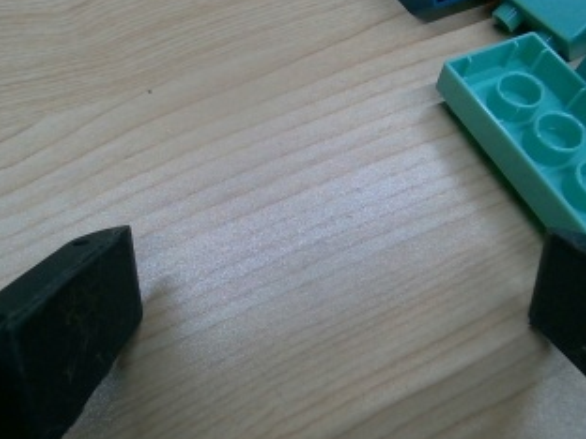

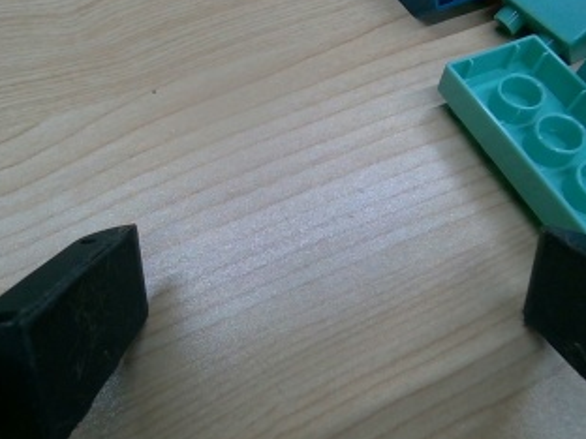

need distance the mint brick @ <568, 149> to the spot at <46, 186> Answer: The distance is about 5.6 inches.
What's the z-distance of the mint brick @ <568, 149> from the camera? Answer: I'd estimate 4.2 inches.
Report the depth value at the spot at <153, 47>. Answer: Looks like 5.4 inches.
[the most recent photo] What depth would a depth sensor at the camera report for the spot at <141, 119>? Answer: Looks like 4.9 inches.
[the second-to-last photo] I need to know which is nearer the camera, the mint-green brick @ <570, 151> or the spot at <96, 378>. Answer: the spot at <96, 378>
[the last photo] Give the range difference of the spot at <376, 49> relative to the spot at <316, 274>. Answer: That's about 1.4 inches.
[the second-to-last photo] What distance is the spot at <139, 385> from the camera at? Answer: Roughly 3.5 inches.
